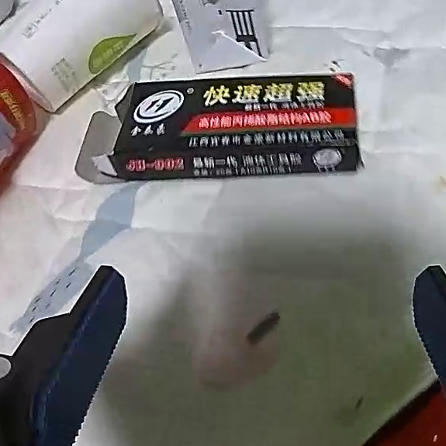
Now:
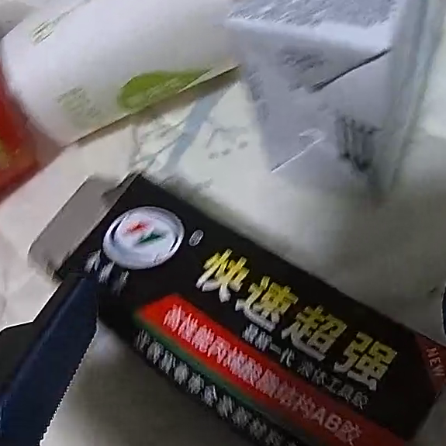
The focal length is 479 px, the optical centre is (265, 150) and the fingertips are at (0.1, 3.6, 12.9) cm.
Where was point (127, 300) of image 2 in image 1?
[171, 132]
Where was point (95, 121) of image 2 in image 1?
[73, 85]
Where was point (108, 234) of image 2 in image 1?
[135, 116]
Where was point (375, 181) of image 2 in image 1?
[259, 51]
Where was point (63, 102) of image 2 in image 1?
[56, 71]
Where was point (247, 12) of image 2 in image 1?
out of view
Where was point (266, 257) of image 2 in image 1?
[232, 80]
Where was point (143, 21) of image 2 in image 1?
[98, 6]
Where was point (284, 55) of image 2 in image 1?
out of view
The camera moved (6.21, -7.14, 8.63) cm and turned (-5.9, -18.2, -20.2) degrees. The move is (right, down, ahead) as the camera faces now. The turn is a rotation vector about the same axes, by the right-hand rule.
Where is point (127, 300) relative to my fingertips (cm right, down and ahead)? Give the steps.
In image 1: (171, 132)
Lens distortion: significant, but it mostly cancels in the depth
With the camera's turn undone = (171, 132) rotated by (5.9, 18.2, 20.2) degrees = (342, 78)
Parallax in y = 78 - 300 = -222 px
Pixels from centre = 78 - 150 = -72 px
Depth = (focal length * move down - pixels from centre * move ahead) / parallax = (479 * (-7.14) - (-72) * 8.63) / (-222) = (-3420.06 - (-621.36)) / (-222) = -2798.7 / (-222) = 12.6 cm
Right of the camera: about -3.9 cm
Down from the camera: about 4.2 cm
From the fingertips = (right, down, depth) - fingertips = (-3.9, 4.2, 12.6) - (0.1, 3.6, 12.9) = (-4.0, 0.6, -0.3) cm
Between the fingers? maybe
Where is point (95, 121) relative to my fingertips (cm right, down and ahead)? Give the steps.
In image 1: (73, 85)
Lens distortion: significant, but it mostly cancels in the depth
With the camera's turn undone = (73, 85) rotated by (5.9, 18.2, 20.2) degrees = (270, 6)
Parallax in x = 270 - 95 = 175 px
Pixels from centre = 270 - 265 = 5 px
Depth = (focal length * move right - pixels from centre * move ahead) / parallax = (479 * 6.21 - 5 * 8.63) / 175 = (2974.59 - 43.15) / 175 = 2931.44 / 175 = 16.8 cm
Right of the camera: about -6.2 cm
Down from the camera: about -1.1 cm
From the fingertips = (right, down, depth) - fingertips = (-6.2, -1.1, 16.8) - (0.1, 3.6, 12.9) = (-6.3, -4.7, 3.9) cm
Between the fingers? no
